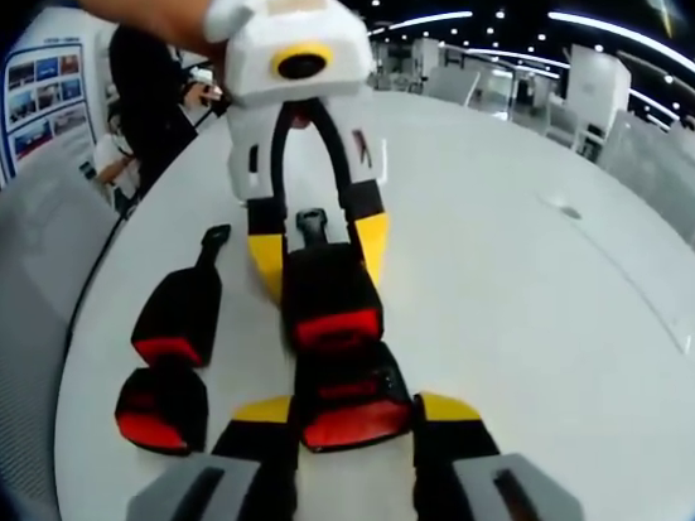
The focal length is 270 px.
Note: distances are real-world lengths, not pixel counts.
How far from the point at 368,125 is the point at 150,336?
0.581 ft

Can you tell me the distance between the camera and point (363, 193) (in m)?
0.16

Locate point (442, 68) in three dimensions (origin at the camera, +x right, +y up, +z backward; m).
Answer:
(0.580, 1.203, -1.260)

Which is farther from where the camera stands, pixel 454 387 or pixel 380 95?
pixel 380 95

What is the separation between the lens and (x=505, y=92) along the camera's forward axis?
3955 millimetres

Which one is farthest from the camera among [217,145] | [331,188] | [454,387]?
[217,145]

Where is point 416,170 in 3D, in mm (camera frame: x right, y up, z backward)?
(96, 125, -347)

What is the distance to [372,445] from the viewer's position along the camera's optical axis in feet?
0.34

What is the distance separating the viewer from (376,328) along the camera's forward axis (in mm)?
134

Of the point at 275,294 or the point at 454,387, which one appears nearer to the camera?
the point at 454,387

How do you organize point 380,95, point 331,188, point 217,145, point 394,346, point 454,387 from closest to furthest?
point 454,387 < point 394,346 < point 331,188 < point 217,145 < point 380,95

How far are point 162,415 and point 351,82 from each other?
7.19 inches

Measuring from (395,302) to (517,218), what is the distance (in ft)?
0.65

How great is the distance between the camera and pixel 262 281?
0.19m

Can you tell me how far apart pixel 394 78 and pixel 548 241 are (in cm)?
553.4

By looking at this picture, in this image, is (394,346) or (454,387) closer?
(454,387)

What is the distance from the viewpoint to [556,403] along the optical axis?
0.11m

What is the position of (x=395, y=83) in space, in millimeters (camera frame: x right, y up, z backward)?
(938, 3514, -4371)

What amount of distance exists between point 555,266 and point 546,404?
0.467ft

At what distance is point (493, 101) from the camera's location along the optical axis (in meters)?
4.13

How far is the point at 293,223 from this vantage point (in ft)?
0.82

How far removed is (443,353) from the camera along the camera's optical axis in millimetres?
142

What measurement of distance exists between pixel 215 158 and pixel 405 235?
433 millimetres
